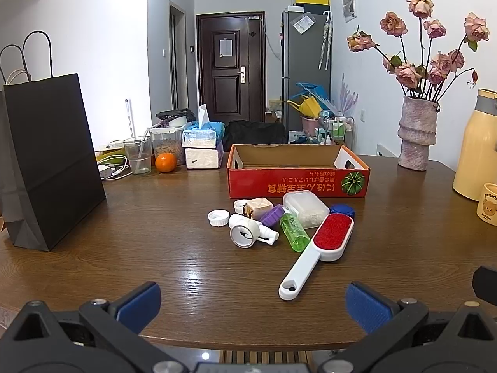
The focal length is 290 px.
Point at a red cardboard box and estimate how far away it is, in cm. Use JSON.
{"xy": [272, 169], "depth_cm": 62.9}
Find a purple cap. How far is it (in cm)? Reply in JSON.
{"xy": [272, 217], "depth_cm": 51.3}
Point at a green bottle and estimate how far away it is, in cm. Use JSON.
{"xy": [298, 238], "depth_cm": 46.8}
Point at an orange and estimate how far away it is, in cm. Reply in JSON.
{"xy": [166, 160], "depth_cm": 81.8}
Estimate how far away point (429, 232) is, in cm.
51.7
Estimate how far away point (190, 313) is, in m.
0.36
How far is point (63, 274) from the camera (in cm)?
41.2
